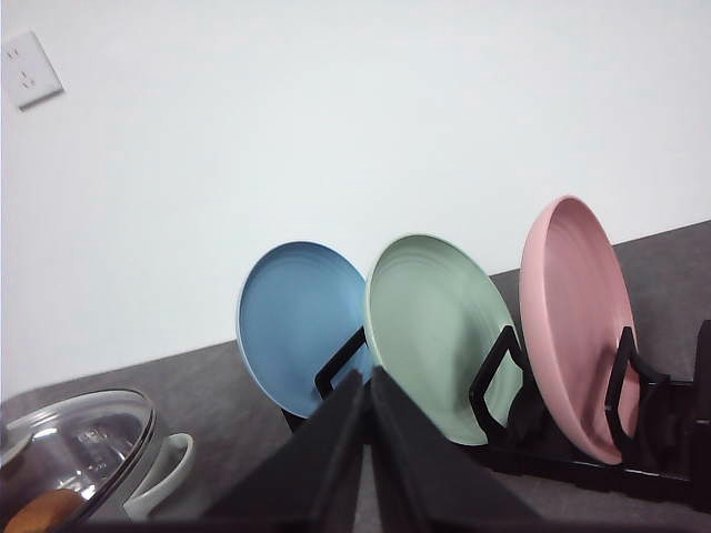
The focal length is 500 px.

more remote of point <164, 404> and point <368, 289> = point <164, 404>
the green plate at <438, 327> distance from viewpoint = 49.2 cm
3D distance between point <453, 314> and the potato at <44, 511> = 39.8 cm
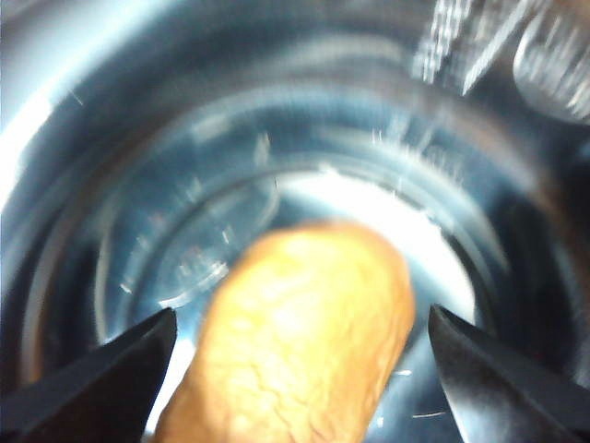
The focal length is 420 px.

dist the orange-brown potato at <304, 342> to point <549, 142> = 8.5 cm
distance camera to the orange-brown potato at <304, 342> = 8.7 cm
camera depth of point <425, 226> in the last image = 15.6 cm
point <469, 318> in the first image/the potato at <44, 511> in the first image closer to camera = the potato at <44, 511> in the first image
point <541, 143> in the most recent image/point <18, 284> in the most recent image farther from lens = point <18, 284> in the most recent image
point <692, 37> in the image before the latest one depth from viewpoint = 62.5 cm
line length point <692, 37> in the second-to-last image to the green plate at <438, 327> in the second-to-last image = 50.0 cm
